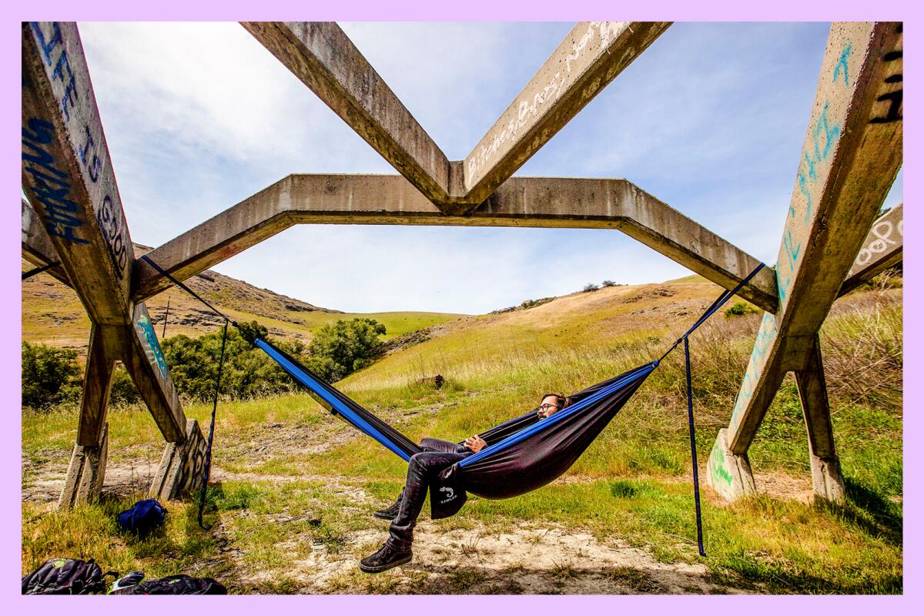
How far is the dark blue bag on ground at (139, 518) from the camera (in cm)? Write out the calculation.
Endpoints: (122, 530), (162, 505)
Actual size ≈ 31.9 cm
Size in the image = √((162 - 122)² + (530 - 505)²) = 47 px
Focal length ≈ 450 px
Depth = focal length × actual size / size in the image = 450 × 31.9 / 47 = 305.4 cm
